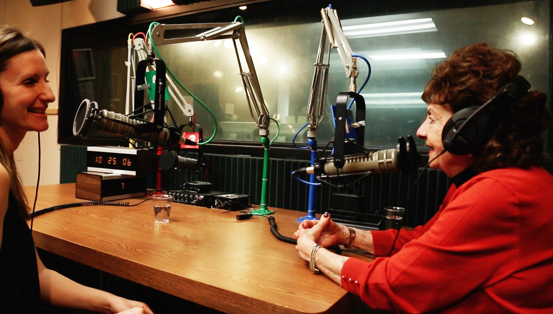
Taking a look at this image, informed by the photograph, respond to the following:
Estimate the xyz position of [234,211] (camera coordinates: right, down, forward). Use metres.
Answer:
(-0.19, 0.25, 1.75)

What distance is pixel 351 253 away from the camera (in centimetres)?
114

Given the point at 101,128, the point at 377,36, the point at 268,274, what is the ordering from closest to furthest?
the point at 268,274, the point at 101,128, the point at 377,36

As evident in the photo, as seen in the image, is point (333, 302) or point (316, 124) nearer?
point (333, 302)

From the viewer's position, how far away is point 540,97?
0.90 meters

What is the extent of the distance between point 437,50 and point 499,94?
1136mm

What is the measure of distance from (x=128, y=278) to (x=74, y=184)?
1.70 metres

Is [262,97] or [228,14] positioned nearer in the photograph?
[262,97]

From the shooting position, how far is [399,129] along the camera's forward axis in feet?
6.35

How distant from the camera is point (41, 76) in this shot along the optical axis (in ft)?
3.29

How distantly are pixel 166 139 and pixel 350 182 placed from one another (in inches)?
29.0

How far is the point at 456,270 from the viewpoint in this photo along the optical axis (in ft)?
2.53

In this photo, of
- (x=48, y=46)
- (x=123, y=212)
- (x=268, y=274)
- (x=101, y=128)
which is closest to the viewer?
(x=268, y=274)

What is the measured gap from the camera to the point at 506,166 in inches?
34.5

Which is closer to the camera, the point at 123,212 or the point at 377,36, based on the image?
the point at 123,212

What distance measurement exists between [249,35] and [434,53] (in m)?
1.12

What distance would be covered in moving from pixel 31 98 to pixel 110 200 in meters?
0.97

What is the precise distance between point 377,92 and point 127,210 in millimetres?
1333

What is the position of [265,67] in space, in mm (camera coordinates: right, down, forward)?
(-66, -545, 2360)

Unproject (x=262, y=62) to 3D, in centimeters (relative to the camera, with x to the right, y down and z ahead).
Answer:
(-9, -58, 238)

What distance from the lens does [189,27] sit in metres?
1.67

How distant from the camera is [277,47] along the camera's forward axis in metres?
2.33

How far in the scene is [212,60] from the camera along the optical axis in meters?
2.59
